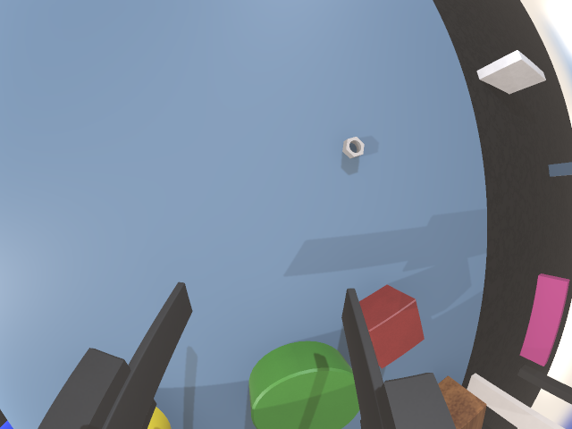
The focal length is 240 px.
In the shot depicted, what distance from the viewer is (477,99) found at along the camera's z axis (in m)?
1.092

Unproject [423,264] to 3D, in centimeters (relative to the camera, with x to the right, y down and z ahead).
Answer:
(8.4, 3.1, 13.1)

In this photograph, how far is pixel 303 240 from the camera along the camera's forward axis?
118 mm

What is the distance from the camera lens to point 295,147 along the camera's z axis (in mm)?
116

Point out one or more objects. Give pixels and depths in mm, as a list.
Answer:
- nut (357, 146): 119 mm
- cylinder (302, 388): 91 mm
- cube (391, 323): 97 mm

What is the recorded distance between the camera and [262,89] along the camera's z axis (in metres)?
0.112

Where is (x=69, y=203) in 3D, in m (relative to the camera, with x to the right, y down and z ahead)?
(-0.118, -0.006, 0.096)

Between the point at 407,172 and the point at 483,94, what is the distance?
5.780 ft

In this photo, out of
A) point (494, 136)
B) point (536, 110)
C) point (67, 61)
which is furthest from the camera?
point (536, 110)

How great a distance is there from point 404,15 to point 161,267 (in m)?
0.236

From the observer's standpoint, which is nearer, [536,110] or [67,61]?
[67,61]

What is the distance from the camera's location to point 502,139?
3.739ft

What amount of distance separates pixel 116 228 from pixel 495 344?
226.4cm

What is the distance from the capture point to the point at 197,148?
108 millimetres

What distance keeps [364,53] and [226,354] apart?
0.627 feet

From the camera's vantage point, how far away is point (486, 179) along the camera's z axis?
1.099 m

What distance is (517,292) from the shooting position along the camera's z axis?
1.221m

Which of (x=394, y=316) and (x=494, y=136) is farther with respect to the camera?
(x=494, y=136)
